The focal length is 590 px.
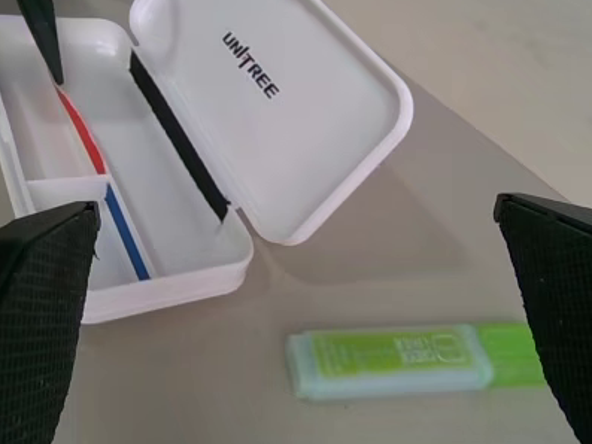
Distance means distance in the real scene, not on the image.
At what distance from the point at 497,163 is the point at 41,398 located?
35.5cm

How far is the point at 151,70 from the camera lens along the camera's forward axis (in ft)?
1.023

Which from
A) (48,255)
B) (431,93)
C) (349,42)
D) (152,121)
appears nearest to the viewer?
(48,255)

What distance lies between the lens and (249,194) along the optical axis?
261mm

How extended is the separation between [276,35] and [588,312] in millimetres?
207

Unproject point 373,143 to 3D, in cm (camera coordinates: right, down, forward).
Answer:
(2.9, -3.0, 22.2)

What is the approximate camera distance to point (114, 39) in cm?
33.8

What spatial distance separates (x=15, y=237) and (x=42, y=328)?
1.2cm

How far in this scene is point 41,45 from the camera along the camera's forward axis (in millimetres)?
287

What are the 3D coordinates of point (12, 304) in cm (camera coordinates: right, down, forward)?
(-3.2, 1.0, 6.6)

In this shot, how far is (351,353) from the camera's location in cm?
24.5

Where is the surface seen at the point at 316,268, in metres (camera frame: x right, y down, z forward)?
(0.009, 0.021, 0.279)

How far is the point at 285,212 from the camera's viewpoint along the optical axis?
9.72 inches

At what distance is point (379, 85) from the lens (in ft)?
0.730

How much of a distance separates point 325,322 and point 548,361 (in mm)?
173

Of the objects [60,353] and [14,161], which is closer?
[60,353]

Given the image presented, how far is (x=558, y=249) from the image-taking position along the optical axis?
86 mm

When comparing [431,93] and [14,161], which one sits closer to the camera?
[14,161]

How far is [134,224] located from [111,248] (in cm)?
2.0

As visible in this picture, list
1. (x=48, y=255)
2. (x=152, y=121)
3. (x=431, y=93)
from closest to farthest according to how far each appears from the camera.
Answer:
(x=48, y=255)
(x=152, y=121)
(x=431, y=93)

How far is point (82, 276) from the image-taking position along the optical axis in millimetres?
94

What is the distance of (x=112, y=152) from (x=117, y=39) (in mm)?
87

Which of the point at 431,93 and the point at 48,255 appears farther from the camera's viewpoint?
the point at 431,93
